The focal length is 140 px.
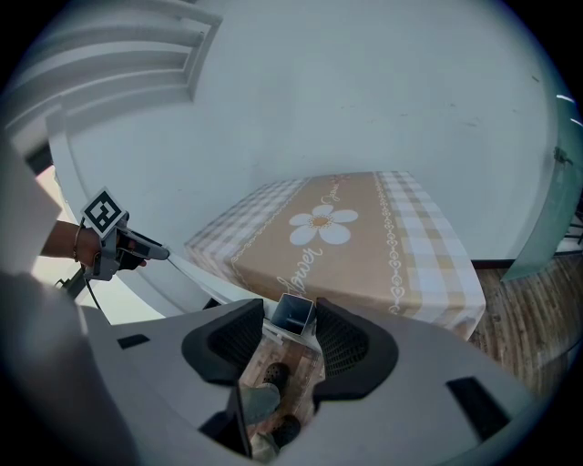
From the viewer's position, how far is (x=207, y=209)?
0.964 m

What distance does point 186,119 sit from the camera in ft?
2.305

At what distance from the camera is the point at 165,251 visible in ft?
0.758

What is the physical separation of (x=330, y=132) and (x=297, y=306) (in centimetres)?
76.7

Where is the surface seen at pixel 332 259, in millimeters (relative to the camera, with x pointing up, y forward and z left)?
(-50, 231, -74)

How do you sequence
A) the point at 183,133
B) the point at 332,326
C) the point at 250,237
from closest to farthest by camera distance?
the point at 332,326 < the point at 250,237 < the point at 183,133

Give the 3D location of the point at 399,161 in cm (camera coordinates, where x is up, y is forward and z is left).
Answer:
(34.2, 52.6, -53.2)

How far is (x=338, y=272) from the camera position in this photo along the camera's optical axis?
207 millimetres

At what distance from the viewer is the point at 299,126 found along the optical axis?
62.8 cm

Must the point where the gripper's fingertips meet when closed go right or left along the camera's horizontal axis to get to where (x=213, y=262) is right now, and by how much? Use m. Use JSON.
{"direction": "left", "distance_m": 0.218}

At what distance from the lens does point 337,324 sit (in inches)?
2.72

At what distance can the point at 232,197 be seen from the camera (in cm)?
115.4

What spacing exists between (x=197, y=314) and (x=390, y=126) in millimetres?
834

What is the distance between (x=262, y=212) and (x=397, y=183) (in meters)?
0.491

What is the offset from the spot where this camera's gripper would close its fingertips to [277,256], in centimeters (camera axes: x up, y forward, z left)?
(0.2, 17.0, 2.0)

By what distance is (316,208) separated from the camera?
39.5 centimetres

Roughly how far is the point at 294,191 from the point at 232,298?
0.511 m

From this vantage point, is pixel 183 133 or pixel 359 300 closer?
pixel 359 300

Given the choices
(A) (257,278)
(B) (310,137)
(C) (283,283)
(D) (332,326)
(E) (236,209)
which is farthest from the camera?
(B) (310,137)

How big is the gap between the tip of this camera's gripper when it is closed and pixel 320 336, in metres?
0.043

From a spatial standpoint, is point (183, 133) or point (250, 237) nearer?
point (250, 237)

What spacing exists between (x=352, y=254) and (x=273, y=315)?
180mm

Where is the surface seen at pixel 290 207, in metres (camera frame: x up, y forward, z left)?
(0.081, 0.455, 0.002)

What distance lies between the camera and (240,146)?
0.834m

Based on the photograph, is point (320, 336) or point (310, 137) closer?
point (320, 336)

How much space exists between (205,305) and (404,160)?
1.636 meters

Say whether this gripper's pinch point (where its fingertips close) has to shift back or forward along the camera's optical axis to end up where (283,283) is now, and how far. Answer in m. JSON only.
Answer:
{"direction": "forward", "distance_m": 0.126}
